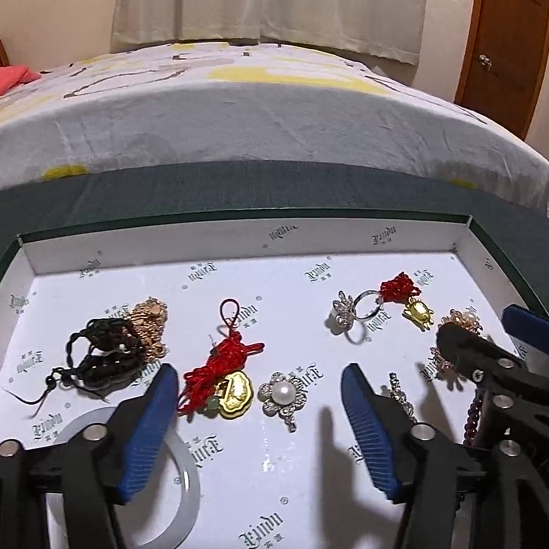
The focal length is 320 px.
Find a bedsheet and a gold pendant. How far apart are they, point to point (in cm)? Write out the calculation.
Bedsheet: pixel (182, 101), depth ≈ 32.1 cm
Gold pendant: pixel (233, 389), depth ≈ 13.4 cm
Gap across the image ≈ 28.1 cm
Depth gap = 32.1 - 13.4 = 18.7 cm
Distance = √(gap across the image² + depth gap²) = √(28.1² + 18.7²) = 33.8 cm
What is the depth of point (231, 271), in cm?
19.2
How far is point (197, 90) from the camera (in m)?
0.318
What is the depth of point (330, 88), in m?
0.322
